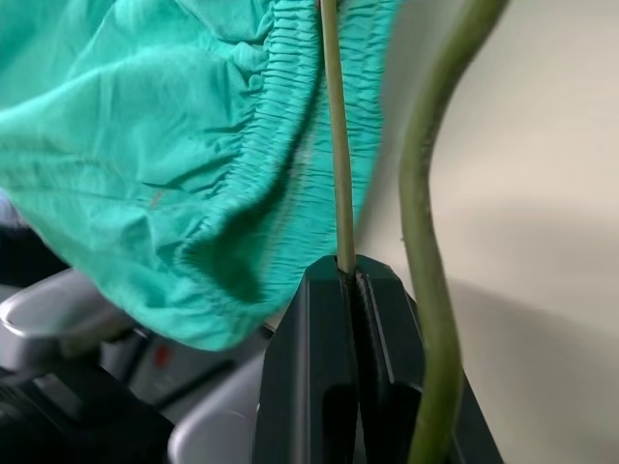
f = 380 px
The depth of the spot at pixel column 93, row 401 is 11.8 inches.
The range from the camera to the spot at pixel column 319, row 269 is 3.0 inches.
Of the spot at pixel column 342, row 269 and the spot at pixel column 537, row 322, the lower depth value goes to the spot at pixel column 342, row 269.
Along the camera's viewing axis, the spot at pixel column 83, row 313 is 14.6 inches out.
The z-distance from the camera to the spot at pixel column 24, row 407 is 10.7 inches.
